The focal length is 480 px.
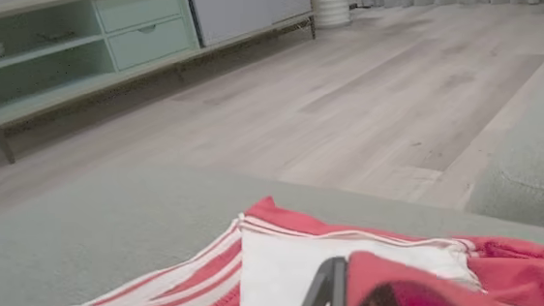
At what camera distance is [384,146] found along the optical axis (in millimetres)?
1411

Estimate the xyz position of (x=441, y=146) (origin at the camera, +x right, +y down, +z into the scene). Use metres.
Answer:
(0.488, -0.022, 1.338)

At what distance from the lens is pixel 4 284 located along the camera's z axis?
1.233 ft

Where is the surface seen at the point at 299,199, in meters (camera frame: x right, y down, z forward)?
(0.025, 0.042, 0.429)

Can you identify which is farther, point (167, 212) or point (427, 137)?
point (427, 137)

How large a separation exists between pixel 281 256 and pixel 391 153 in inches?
44.15

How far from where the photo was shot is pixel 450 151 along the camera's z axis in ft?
4.269

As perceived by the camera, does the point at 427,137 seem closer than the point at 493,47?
Yes

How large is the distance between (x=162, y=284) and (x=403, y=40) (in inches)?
104.36

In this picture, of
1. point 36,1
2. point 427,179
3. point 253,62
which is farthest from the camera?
point 253,62

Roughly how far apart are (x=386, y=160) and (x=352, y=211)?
0.962m

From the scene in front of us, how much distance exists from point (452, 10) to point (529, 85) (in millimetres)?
1869

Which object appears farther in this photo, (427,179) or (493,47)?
(493,47)

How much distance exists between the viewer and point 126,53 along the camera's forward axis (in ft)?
7.136

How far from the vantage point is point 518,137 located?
0.526 m

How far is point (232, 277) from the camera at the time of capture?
0.951 ft

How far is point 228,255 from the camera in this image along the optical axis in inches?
12.25

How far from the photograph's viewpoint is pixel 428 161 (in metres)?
1.269

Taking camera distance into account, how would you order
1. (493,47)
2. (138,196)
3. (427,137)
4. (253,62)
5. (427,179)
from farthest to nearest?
(253,62)
(493,47)
(427,137)
(427,179)
(138,196)

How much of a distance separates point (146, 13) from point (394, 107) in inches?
45.46

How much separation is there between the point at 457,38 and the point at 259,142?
1.509 m

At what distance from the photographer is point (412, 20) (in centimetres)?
318.1

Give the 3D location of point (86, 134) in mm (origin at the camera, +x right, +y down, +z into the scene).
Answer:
(-731, -65, 2067)
